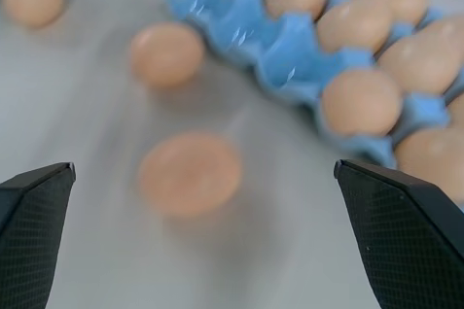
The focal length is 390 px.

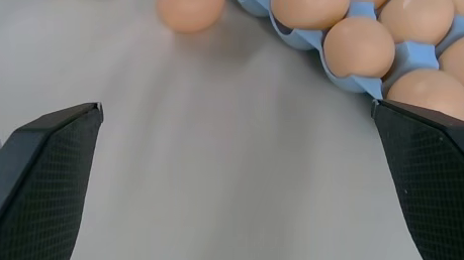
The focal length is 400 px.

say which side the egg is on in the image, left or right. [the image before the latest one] Right
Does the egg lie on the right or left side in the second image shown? Right
